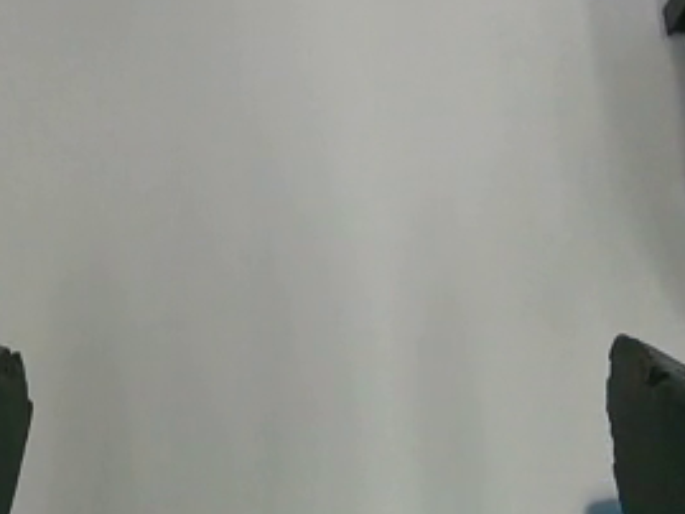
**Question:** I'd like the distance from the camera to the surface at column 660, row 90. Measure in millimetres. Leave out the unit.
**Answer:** 439

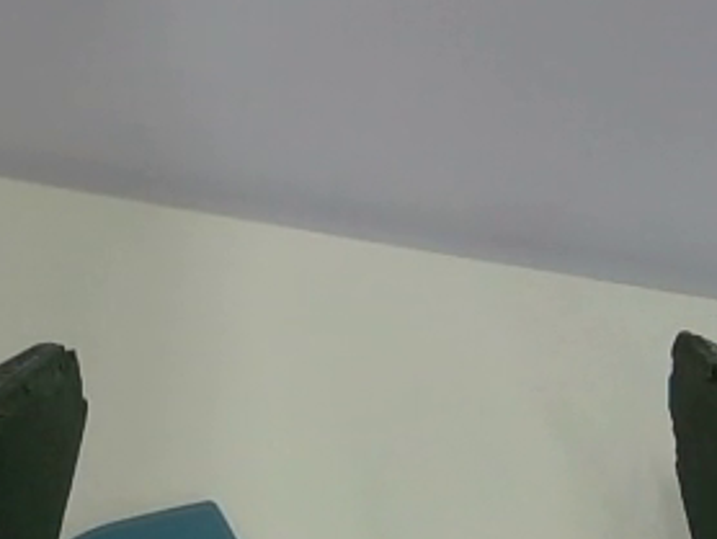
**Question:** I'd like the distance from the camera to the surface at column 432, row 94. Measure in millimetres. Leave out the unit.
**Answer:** 742

